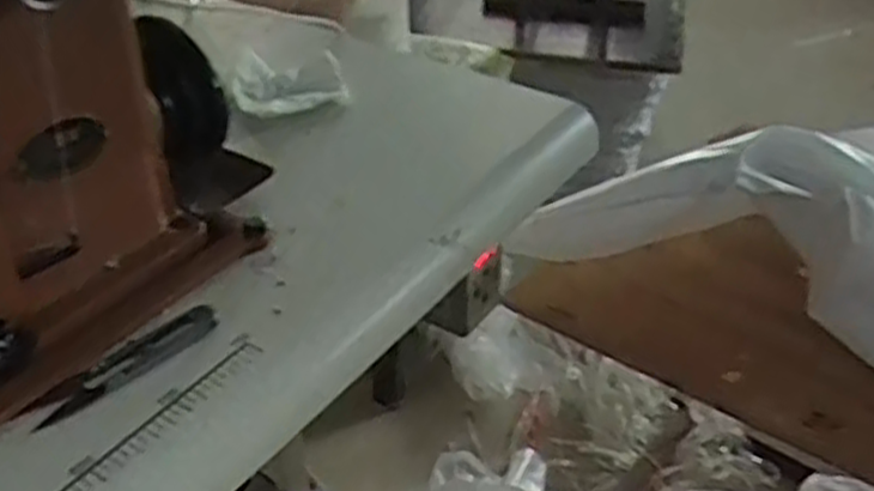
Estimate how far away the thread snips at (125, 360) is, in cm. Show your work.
Opposite edges: (34, 428), (217, 324)
Real size ≈ 10.6 cm
Size in pixels = √((217 - 34)² + (428 - 324)²) = 210 px
Focal length ≈ 930 px
Depth = focal length × real size / size in pixels = 930 × 10.6 / 210 = 46.9 cm
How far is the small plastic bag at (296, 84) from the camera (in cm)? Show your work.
Opposite edges: (228, 86), (347, 88)
Real size ≈ 9.2 cm
Size in pixels = √((347 - 228)² + (88 - 86)²) = 119 px
Depth = focal length × real size / size in pixels = 930 × 9.2 / 119 = 71.9 cm
